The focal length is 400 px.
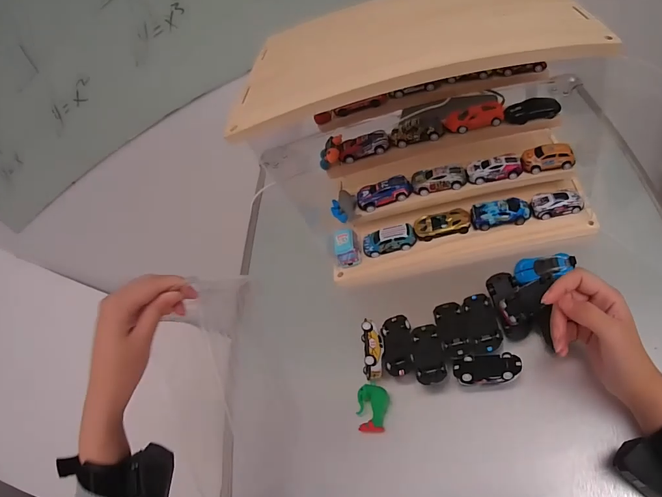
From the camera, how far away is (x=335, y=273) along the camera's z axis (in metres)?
0.49

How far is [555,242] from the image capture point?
1.321ft

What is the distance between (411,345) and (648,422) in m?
0.24

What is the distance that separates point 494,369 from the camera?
33.7cm

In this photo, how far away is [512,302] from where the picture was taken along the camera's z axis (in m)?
0.35

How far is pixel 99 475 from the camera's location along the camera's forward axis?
0.26 meters

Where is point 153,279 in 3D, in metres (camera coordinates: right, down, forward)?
(-0.150, 0.021, 0.311)

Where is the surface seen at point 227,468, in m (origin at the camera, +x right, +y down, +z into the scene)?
(-0.133, 0.255, 0.416)

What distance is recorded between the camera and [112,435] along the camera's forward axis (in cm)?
26.6

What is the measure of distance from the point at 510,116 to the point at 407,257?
21.3 centimetres

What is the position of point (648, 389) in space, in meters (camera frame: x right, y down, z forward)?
(0.254, 0.106, 0.231)

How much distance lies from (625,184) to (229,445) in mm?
599

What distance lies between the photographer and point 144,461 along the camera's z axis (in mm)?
284

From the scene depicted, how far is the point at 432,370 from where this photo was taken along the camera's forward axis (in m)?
0.36

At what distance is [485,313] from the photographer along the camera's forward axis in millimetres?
379

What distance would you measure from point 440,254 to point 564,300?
0.578 feet

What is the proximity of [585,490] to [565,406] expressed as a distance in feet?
0.28
